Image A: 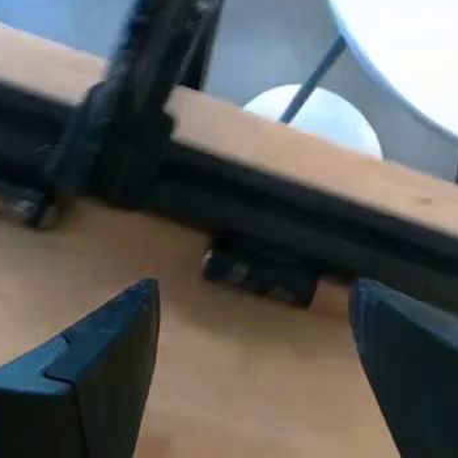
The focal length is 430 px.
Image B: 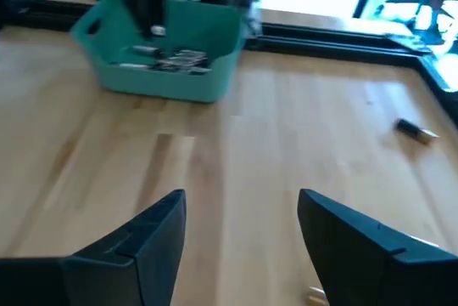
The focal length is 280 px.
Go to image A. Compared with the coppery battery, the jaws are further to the right in the image.
